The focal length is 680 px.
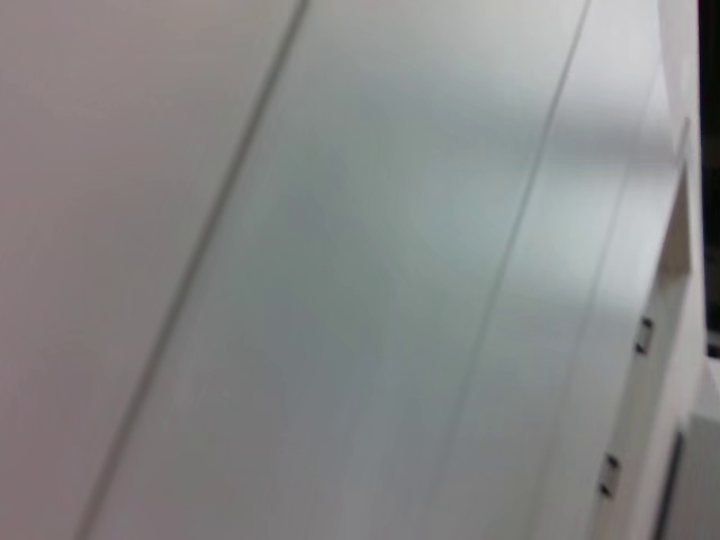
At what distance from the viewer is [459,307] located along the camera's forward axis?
1.821ft

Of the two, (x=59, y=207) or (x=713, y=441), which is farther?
(x=713, y=441)

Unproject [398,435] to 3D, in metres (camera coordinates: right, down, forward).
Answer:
(0.034, 0.122, 0.511)

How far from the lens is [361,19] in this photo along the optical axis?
375 millimetres

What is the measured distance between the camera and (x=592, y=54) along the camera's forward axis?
0.697 m

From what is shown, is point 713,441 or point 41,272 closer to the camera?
point 41,272

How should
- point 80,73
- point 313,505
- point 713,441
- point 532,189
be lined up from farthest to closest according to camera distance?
point 713,441 > point 532,189 > point 313,505 > point 80,73

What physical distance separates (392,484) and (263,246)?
25.5cm

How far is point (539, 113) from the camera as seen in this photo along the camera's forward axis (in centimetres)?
61.5

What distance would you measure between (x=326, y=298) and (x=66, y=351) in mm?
164

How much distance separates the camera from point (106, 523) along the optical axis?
30.3 centimetres

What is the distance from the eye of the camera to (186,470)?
33.5 cm

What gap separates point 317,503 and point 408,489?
0.128m

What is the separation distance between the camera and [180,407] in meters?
0.323

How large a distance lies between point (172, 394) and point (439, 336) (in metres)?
0.265

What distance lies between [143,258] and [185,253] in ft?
0.073

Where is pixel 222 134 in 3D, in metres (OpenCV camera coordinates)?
(-0.058, -0.062, 0.305)

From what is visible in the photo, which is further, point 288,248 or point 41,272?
point 288,248

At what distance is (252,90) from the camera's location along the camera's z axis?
31.6cm

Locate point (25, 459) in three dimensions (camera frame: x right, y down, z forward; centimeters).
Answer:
(-12.5, 7.1, 26.5)

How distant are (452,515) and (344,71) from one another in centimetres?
43.3

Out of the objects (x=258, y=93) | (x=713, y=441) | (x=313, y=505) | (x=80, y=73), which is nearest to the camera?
(x=80, y=73)

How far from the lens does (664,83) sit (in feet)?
3.139
